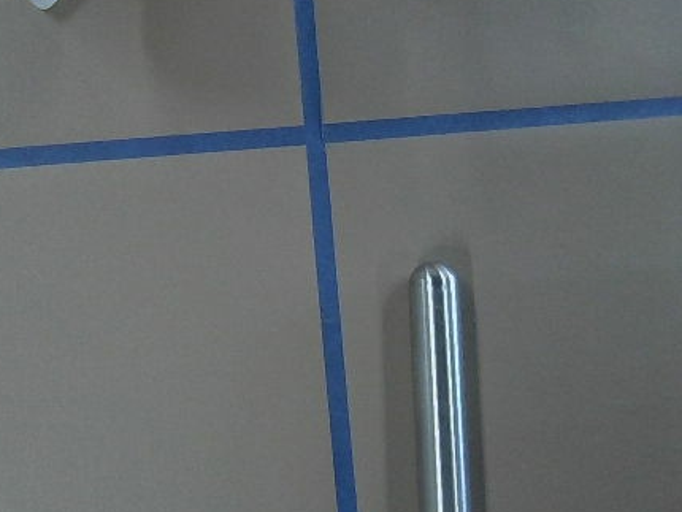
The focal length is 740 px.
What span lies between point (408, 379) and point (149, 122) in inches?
7.17

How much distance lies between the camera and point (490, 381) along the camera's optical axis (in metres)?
0.378

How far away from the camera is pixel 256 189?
14.47 inches

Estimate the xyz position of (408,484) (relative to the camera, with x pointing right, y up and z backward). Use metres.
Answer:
(0.033, -0.114, -0.371)

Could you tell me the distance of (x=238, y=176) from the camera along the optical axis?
1.203ft

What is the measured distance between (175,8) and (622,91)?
0.759 ft

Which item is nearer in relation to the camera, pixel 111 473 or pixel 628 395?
pixel 111 473

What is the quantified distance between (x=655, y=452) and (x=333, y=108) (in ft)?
0.783

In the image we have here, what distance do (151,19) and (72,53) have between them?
4.3cm

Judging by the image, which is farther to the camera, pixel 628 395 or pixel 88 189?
pixel 628 395

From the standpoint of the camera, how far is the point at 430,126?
1.242ft

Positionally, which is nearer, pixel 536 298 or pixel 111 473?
pixel 111 473

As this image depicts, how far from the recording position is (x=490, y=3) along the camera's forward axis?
1.260 ft

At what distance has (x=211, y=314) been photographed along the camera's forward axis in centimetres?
36.3

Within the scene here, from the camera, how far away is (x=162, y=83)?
1.193ft

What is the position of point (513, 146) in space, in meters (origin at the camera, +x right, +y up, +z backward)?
(0.087, 0.056, -0.383)

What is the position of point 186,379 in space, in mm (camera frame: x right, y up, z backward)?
(-77, -61, -361)

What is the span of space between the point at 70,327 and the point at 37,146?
0.091m

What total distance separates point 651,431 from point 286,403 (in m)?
0.186

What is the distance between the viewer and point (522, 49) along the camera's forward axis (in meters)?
0.385

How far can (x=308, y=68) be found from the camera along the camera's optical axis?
1.221ft
